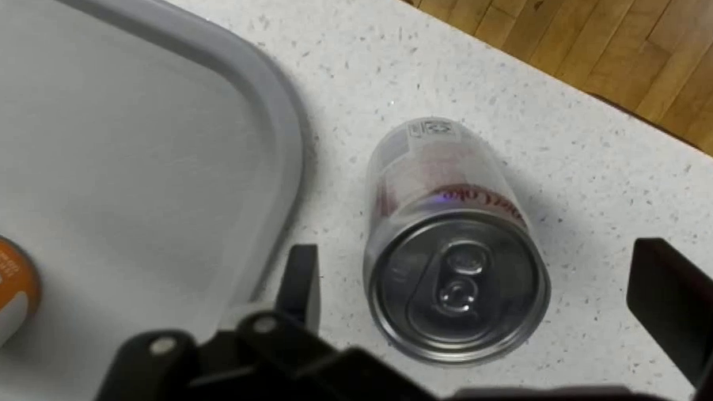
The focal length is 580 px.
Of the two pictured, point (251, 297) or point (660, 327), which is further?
point (251, 297)

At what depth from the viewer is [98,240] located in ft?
0.916

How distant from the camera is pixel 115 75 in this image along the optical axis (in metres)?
0.252

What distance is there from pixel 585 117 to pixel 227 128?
160mm

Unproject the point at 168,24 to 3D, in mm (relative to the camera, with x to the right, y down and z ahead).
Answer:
(-74, -70, 230)

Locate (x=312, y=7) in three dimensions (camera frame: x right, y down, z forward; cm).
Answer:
(-1.8, -8.1, 24.2)

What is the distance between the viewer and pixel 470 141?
0.745ft

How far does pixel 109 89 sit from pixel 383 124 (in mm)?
121

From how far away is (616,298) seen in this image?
28.9 centimetres

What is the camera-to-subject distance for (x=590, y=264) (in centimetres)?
28.2

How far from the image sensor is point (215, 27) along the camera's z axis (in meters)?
0.231

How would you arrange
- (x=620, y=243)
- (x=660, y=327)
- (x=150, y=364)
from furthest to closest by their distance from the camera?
(x=620, y=243), (x=660, y=327), (x=150, y=364)

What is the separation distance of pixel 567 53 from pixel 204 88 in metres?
0.985

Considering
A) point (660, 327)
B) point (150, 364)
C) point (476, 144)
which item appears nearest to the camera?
point (150, 364)

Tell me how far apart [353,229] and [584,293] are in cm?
12.1

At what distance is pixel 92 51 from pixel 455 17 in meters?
0.916

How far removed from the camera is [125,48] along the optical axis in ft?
0.812

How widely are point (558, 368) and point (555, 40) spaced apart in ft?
2.983

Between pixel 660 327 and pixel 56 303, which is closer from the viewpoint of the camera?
pixel 660 327

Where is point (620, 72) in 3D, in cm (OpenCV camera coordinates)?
(50.7, -24.6, 109.8)

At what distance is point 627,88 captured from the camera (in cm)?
110.9

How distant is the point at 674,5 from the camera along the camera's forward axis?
105.4 cm
